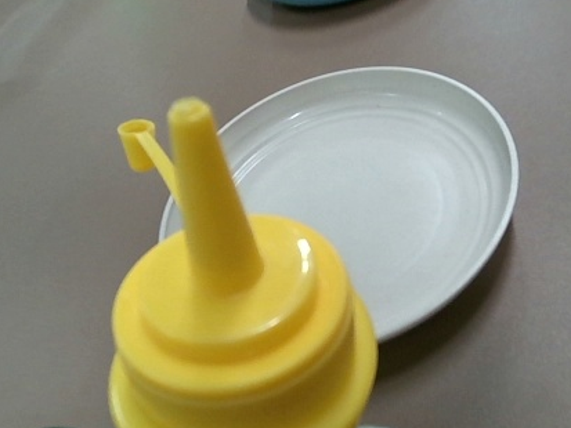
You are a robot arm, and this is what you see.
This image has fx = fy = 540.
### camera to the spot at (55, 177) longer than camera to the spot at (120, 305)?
yes

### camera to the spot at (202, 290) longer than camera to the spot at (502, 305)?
no

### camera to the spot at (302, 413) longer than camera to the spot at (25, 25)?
no

